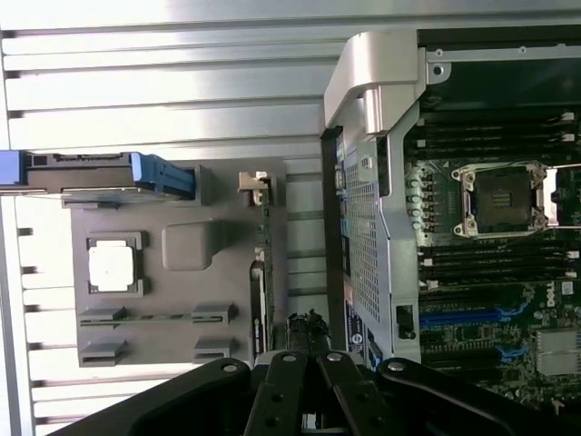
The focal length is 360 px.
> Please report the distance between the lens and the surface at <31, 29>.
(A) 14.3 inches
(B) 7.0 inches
A
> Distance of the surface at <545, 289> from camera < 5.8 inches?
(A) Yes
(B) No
B
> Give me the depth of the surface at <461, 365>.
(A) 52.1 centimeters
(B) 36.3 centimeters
B
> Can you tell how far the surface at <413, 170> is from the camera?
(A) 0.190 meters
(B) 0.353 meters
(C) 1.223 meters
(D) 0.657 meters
B
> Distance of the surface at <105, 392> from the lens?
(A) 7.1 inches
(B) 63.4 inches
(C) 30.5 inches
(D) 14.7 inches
D
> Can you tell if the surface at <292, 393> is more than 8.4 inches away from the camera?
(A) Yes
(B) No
B
